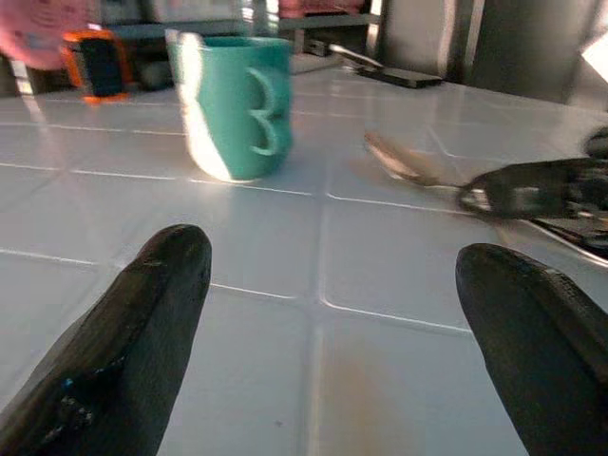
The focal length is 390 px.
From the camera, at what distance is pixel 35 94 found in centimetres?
47.7

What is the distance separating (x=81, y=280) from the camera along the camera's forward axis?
0.188 meters

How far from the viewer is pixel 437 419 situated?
0.424 ft

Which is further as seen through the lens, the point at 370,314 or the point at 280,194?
the point at 280,194

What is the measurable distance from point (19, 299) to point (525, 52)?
93.7 centimetres

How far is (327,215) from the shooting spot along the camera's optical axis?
245mm

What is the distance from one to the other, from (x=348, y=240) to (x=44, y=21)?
535mm

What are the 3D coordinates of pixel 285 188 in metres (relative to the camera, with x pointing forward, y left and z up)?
(0.274, 0.016, 0.027)

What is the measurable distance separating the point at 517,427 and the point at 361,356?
0.082 m

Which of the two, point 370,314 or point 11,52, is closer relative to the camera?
point 370,314

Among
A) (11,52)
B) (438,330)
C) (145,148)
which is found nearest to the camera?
(438,330)

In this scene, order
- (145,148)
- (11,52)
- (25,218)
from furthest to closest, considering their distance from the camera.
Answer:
(11,52) → (145,148) → (25,218)

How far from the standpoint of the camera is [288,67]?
0.835ft

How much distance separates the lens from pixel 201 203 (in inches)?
10.06

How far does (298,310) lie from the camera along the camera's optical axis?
0.173m

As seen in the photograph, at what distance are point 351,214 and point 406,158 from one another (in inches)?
2.45

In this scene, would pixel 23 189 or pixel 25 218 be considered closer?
pixel 25 218

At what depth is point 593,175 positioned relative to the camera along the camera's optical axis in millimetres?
189

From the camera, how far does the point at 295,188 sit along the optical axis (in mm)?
275

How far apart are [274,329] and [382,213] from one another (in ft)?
0.385

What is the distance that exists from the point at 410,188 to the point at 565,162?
98 millimetres

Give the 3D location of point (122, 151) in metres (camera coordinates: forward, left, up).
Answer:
(0.333, 0.161, 0.065)

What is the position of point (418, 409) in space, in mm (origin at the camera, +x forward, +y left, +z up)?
(133, -38, -63)
